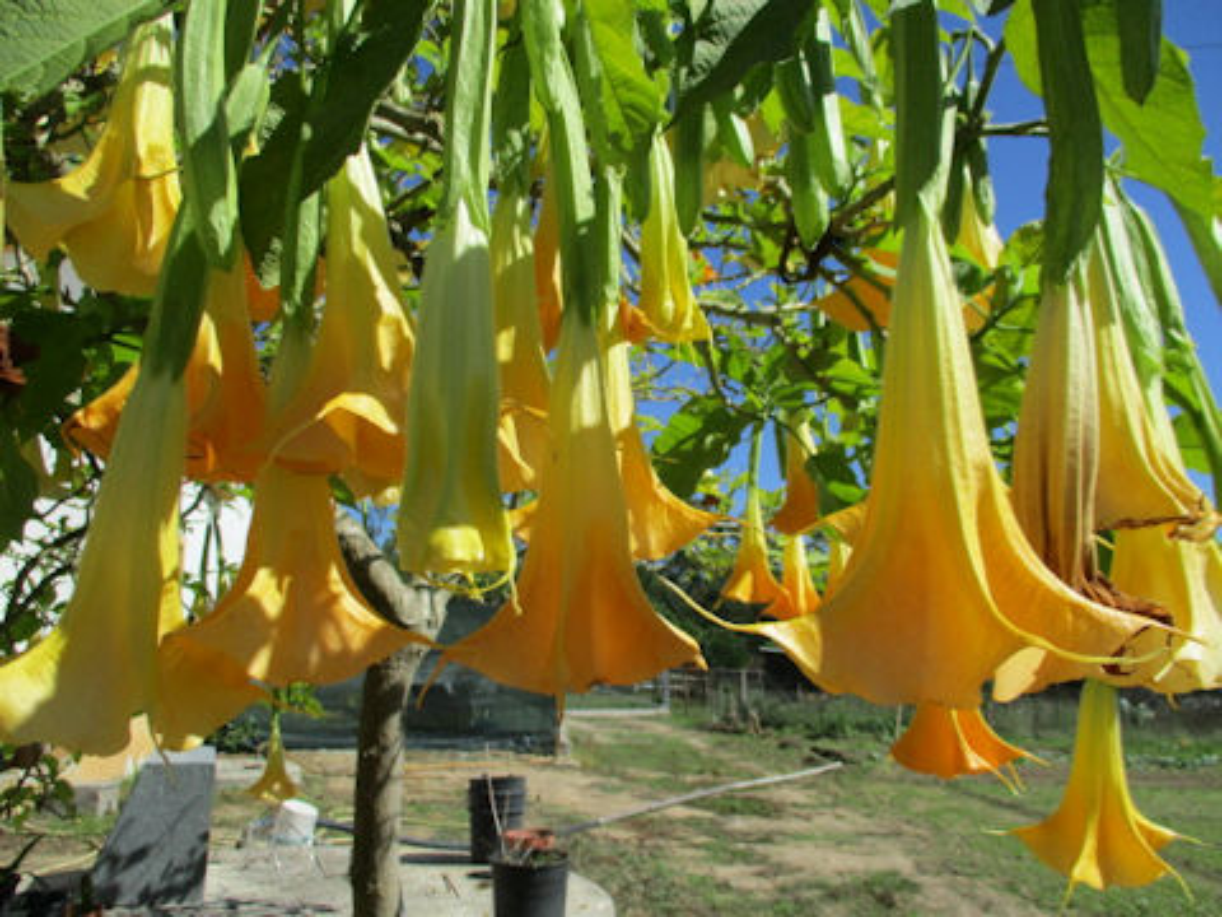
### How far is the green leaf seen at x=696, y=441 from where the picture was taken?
114.6 cm

